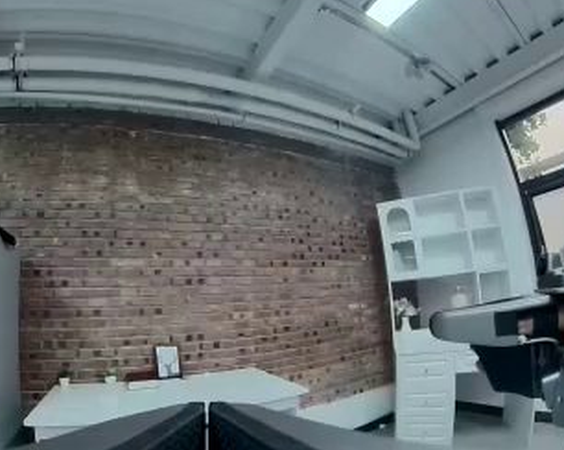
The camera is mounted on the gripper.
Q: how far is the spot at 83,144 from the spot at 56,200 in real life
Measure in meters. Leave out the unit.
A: 0.42
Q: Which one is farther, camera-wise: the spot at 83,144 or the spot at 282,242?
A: spot at 282,242
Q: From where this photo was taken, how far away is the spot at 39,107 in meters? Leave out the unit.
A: 1.37
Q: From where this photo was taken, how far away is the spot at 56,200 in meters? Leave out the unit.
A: 1.29
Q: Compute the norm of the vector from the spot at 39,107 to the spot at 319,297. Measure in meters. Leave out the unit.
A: 2.44
